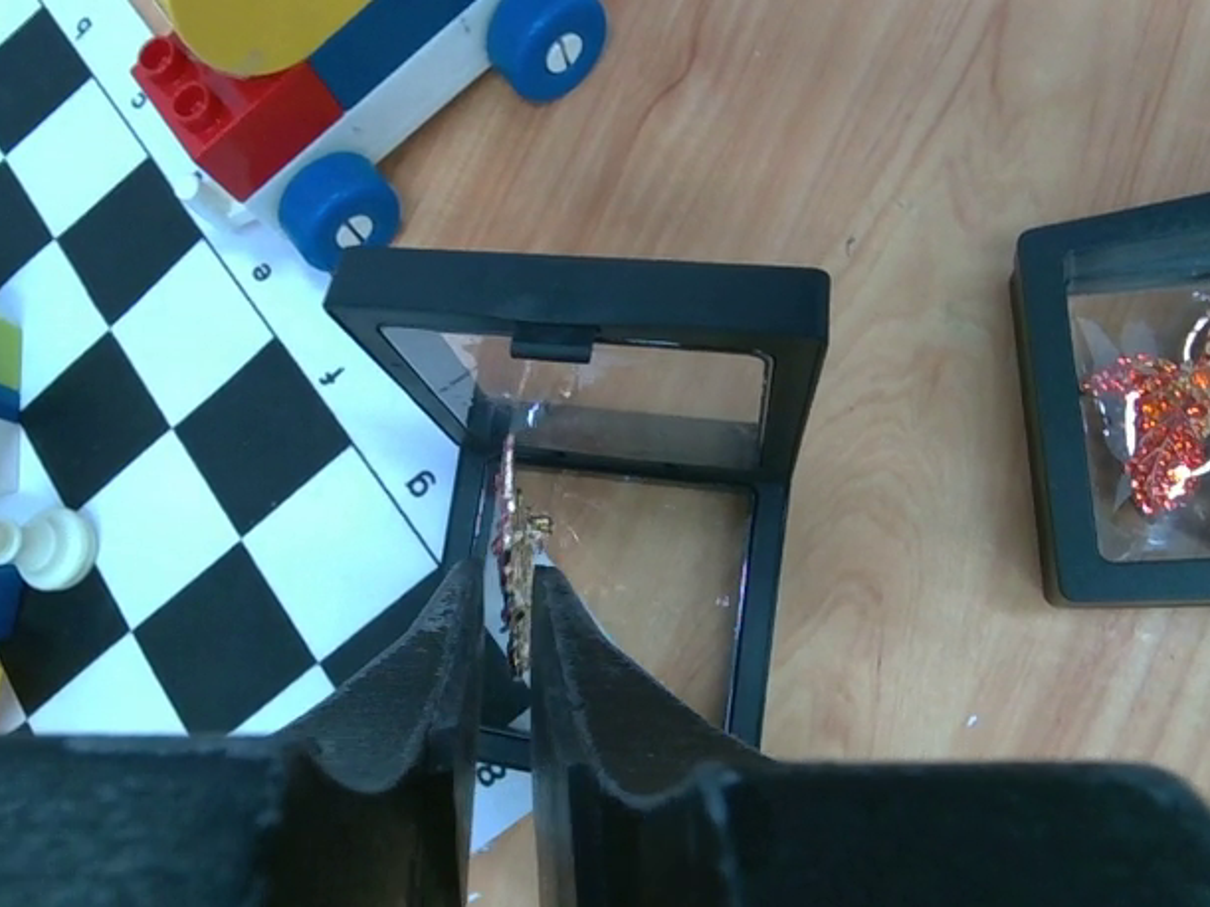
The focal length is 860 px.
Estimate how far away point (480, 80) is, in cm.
21.7
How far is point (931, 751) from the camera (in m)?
0.162
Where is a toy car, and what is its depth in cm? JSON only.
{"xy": [288, 133], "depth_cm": 18.6}
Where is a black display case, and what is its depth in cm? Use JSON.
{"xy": [1175, 292], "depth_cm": 15.4}
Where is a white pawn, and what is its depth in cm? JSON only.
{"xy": [48, 545], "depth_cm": 21.0}
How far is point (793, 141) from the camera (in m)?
0.192
